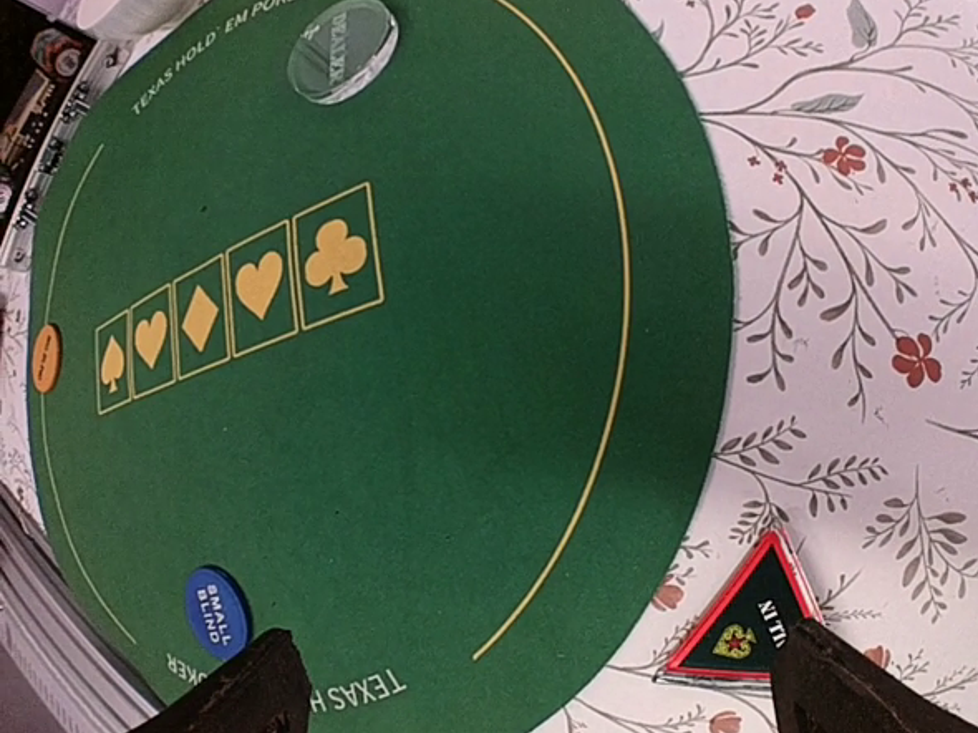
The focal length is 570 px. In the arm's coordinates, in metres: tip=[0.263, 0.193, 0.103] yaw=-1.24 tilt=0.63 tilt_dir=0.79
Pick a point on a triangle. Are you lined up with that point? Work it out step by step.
Triangle: pixel (741, 619)
Going straight down, the gripper lands at: (624, 559)
Offset right in the image ~ 0.040 m
Offset up in the image ~ -0.021 m
Image right, in the arm's axes = (cos(yaw), sin(yaw)) = (cos(-1.24), sin(-1.24)) = (0.325, -0.946)
Image up, in the arm's axes = (-sin(yaw), cos(yaw)) = (0.946, 0.325)
Move = offset right * image right + offset up * image up = 0.040 * (0.325, -0.946) + (-0.021) * (0.946, 0.325) = (-0.007, -0.045) m
New position = tip + move = (0.263, 0.193) + (-0.007, -0.045) = (0.256, 0.148) m
Length of the move = sqrt((-0.007)**2 + (-0.045)**2) = 0.046 m
Lined up (within 0.02 m)? 0.046 >= 0.02, so no
